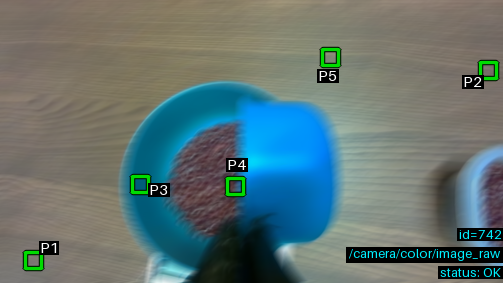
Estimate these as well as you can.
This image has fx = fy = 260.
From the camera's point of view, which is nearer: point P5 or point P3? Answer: Point P3.
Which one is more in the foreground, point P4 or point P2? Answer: Point P4.
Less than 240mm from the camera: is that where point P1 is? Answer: Nope.
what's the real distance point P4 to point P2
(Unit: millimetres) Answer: 346mm.
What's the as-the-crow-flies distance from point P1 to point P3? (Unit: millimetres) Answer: 216mm.
